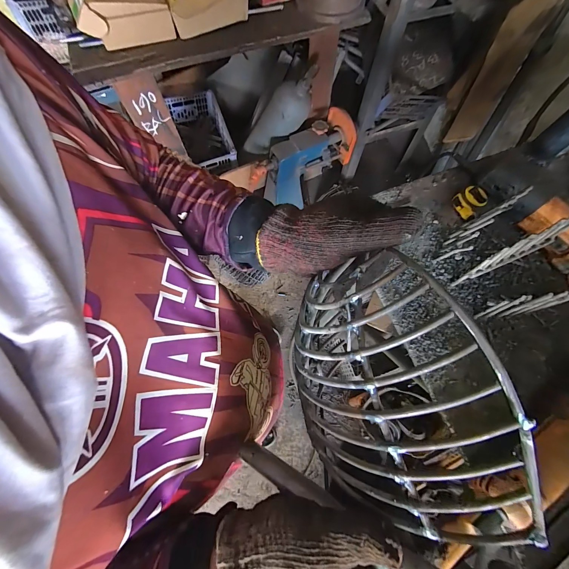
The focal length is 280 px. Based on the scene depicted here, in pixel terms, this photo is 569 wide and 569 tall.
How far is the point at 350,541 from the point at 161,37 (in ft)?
3.791

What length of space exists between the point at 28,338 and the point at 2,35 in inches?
6.52

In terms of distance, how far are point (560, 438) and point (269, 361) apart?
0.358m

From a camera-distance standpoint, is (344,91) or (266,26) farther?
(344,91)

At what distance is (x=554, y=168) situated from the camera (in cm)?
54.7

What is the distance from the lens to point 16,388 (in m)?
0.121

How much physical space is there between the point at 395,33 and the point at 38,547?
1.289 metres

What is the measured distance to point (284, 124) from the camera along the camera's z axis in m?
1.143

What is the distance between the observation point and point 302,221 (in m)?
0.239

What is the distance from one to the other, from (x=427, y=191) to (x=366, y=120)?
0.824m

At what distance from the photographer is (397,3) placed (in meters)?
0.832

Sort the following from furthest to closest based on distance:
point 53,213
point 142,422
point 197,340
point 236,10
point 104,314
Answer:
point 236,10, point 197,340, point 142,422, point 104,314, point 53,213

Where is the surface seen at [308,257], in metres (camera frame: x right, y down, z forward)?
(0.020, -0.023, 0.237)

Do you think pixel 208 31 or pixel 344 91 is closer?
pixel 208 31

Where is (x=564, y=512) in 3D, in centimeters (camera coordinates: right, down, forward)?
(36.2, 29.5, 36.6)

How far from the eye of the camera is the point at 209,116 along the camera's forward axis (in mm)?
1478

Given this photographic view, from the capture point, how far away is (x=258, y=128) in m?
1.214

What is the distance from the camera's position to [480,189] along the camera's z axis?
493mm

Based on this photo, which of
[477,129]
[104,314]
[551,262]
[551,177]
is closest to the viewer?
[104,314]

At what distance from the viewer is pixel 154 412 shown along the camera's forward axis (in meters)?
0.221

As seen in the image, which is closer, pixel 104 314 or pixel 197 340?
pixel 104 314

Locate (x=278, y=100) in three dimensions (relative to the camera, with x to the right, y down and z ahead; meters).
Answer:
(-0.022, -0.691, 1.061)

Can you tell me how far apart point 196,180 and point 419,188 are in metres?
0.412
